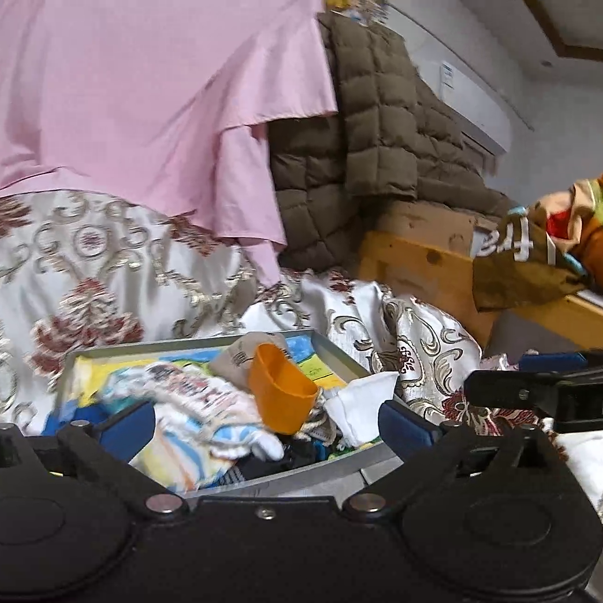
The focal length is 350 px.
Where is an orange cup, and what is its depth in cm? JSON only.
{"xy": [284, 392], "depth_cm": 28.3}
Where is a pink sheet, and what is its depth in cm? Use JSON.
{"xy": [147, 105], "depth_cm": 74.4}
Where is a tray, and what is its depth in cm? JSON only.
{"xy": [333, 356], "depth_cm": 47.0}
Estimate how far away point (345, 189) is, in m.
0.593
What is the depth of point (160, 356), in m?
0.444
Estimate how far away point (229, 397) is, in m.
0.312
